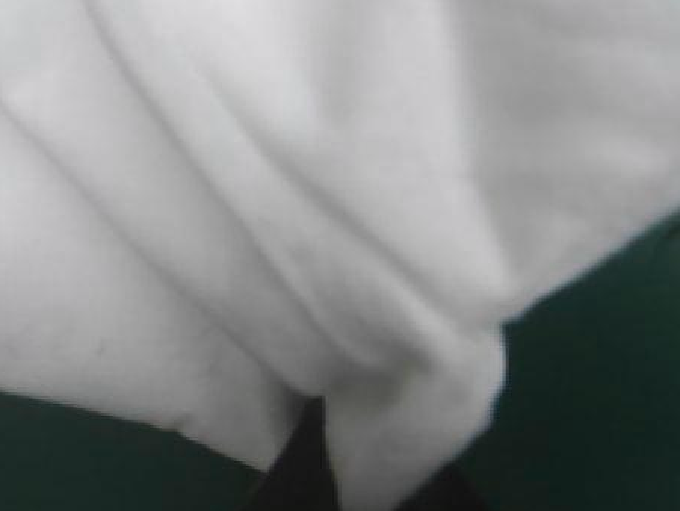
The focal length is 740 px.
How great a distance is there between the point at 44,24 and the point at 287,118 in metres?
0.039

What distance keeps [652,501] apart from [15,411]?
0.112 meters

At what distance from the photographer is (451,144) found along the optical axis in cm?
10.4

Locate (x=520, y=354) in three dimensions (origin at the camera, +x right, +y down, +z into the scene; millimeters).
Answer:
(28, 15, 113)

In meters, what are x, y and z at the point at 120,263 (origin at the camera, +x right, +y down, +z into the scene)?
(-0.035, 0.001, 0.121)

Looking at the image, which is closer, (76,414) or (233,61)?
(233,61)

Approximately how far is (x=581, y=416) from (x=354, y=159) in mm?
53

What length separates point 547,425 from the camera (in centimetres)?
11.7

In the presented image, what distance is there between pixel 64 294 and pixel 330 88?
0.056 m

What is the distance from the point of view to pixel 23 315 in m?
0.125

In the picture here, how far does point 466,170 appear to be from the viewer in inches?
4.13

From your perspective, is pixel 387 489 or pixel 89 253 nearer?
pixel 387 489

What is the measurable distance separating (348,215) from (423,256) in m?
0.012

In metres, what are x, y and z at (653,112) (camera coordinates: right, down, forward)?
(0.041, -0.019, 0.097)

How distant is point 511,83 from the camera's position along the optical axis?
10.1 cm

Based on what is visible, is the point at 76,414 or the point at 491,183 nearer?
the point at 491,183

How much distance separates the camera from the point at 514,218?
4.13 inches

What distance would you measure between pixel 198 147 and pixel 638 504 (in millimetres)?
86

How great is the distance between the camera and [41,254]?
12.3 centimetres

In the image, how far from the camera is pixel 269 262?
110 millimetres

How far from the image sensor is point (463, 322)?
0.107 metres
